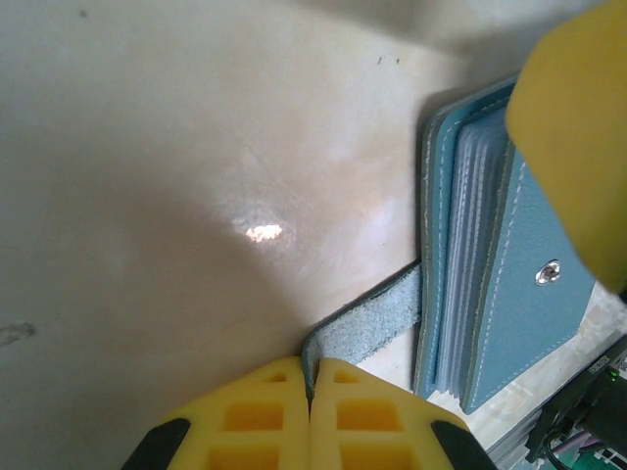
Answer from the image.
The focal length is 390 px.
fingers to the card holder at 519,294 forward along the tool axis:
1.9 cm
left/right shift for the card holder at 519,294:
5.8 cm to the right
